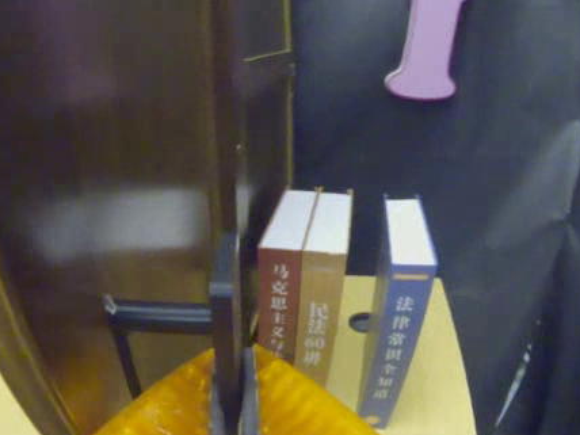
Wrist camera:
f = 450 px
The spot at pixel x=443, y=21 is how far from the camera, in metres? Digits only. 0.712
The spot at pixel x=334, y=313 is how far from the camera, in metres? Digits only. 0.422
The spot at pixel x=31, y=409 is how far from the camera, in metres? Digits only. 0.102
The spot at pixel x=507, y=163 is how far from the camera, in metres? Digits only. 0.814
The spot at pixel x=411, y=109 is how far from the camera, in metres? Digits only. 0.795
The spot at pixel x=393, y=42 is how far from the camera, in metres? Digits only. 0.741
